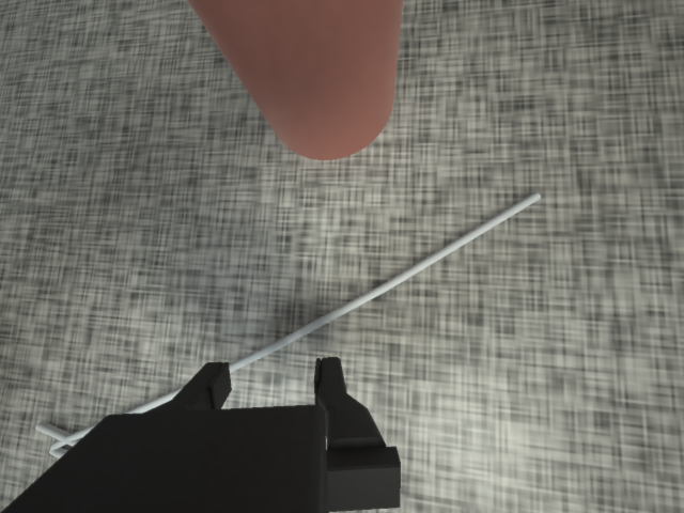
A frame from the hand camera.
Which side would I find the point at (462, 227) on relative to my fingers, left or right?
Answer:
right
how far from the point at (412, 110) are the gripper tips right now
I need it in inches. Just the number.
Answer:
6.3
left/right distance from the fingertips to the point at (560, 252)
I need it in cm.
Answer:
right by 14.3
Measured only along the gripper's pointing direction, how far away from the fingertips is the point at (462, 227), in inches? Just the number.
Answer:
1.1
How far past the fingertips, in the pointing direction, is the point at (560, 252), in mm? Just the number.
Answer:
16
